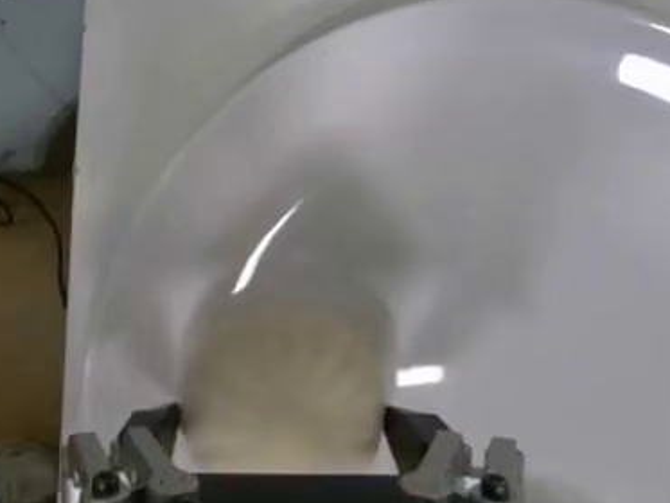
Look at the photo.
Is it the case that point (33, 428) lies farther from the camera than point (135, 203)? Answer: Yes.
Let me know the depth of point (252, 250). In centimeters, please. Round it. Answer: Depth: 24 cm.
distance from camera to point (354, 164), in centimeters? Round it. Answer: The depth is 24 cm.
camera distance: point (56, 44) less than point (232, 81)? Answer: No.
I'd like the distance from the camera to point (238, 372). In centimeters, please. Round it. Answer: Point (238, 372) sits about 22 cm away.
